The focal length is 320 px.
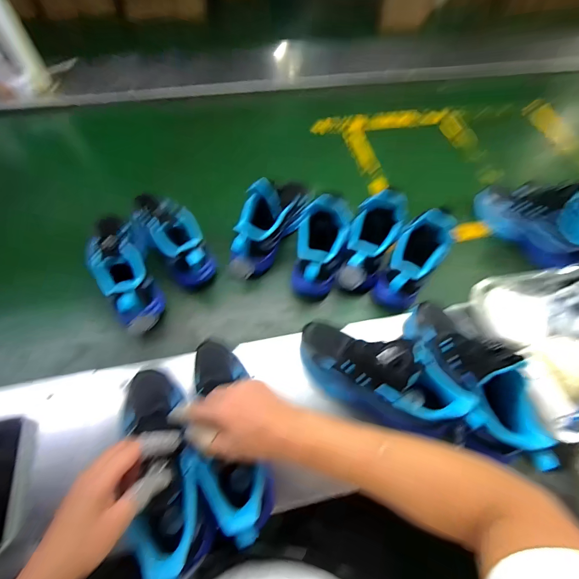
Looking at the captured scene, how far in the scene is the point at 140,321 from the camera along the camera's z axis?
53.7 centimetres

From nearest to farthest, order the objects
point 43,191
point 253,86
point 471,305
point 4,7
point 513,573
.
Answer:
point 513,573, point 471,305, point 4,7, point 253,86, point 43,191

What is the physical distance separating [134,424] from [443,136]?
1.036m

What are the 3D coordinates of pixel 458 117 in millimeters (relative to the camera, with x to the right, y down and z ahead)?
(489, -498, 926)

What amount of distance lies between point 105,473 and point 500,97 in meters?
1.621

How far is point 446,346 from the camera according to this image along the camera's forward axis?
47.1 centimetres

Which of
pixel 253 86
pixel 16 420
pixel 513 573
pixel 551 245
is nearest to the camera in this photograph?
pixel 513 573

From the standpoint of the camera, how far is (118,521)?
28.8cm

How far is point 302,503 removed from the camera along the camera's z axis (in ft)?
1.385

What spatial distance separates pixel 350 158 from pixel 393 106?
59.6cm

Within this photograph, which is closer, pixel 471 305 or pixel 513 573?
pixel 513 573

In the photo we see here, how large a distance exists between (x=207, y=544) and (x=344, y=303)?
18.04 inches

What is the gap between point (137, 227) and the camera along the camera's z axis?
1.969ft

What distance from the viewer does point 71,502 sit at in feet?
0.913

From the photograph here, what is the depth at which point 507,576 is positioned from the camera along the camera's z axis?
195mm

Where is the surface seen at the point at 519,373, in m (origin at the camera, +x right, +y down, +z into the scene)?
(0.305, 0.112, 0.423)

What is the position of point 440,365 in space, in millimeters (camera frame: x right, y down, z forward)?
(212, 107, 449)

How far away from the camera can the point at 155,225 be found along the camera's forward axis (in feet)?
1.778

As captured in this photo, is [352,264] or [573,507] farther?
[573,507]

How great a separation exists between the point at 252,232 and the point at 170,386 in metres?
0.284

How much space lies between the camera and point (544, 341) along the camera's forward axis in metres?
0.524

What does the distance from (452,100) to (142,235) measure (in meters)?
1.294
